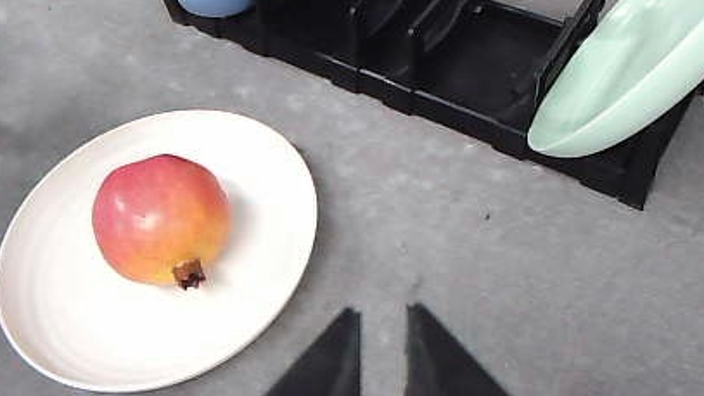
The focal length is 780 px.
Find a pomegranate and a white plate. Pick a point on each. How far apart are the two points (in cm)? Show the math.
Pomegranate: pixel (161, 208), depth ≈ 45.7 cm
White plate: pixel (92, 329), depth ≈ 47.4 cm
Gap in the image plane ≈ 8.8 cm
Depth gap = 47.4 - 45.7 = 1.7 cm
Straight-line distance = sqrt(gap in the image plane^2 + depth gap^2) = sqrt(8.8^2 + 1.7^2) = 9.0 cm
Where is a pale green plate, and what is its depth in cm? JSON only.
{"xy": [668, 57], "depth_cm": 36.2}
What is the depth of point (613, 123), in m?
0.394
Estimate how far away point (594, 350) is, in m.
0.435
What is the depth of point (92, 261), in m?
0.507
